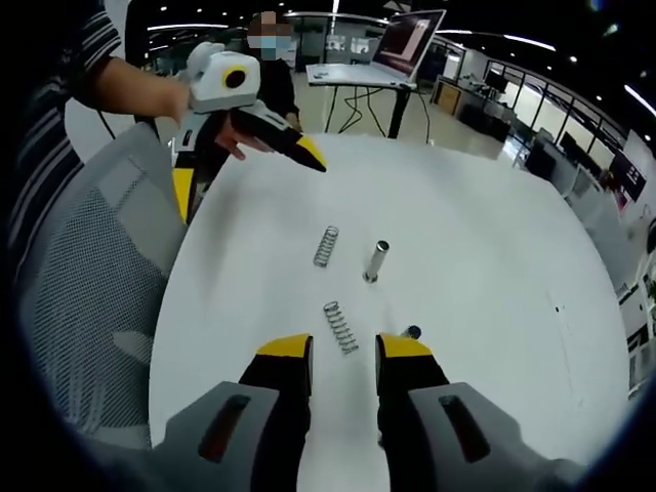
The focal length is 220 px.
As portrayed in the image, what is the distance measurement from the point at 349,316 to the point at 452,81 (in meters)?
5.71

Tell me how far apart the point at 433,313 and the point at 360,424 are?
0.14 m

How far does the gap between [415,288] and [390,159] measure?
0.976 ft

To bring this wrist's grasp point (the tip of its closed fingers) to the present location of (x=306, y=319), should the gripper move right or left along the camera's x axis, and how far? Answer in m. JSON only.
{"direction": "left", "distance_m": 0.033}

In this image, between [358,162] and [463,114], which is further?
[463,114]

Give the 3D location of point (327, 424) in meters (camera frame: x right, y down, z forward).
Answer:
(-0.008, 0.154, 0.136)

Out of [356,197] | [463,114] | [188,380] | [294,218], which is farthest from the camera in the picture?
[463,114]

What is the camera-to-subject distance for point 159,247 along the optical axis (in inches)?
8.70

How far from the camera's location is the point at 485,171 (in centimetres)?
47.4

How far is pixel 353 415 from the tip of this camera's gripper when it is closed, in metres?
0.09

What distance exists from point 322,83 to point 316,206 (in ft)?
1.02

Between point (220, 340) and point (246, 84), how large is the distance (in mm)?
260

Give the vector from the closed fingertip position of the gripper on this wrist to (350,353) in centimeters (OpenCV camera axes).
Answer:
(0.9, 4.0, 5.6)

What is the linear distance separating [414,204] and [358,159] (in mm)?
152

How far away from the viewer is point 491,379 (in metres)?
0.16

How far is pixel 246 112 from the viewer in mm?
200

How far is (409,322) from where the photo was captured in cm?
20.6

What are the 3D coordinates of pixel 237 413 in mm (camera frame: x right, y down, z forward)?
(-32, 55, 48)

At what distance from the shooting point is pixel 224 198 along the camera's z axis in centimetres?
30.4

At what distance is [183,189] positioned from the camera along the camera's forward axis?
0.14m

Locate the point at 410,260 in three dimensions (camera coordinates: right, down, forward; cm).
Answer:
(9.1, 2.2, 25.7)

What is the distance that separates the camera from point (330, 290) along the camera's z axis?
22.3 centimetres

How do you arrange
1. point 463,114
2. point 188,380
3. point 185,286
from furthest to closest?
point 463,114 > point 185,286 > point 188,380

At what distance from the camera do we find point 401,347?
87 millimetres

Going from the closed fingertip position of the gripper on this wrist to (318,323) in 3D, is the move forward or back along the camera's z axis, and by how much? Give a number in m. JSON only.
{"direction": "forward", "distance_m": 0.073}

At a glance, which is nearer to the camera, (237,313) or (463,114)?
(237,313)

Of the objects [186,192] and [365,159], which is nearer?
[186,192]
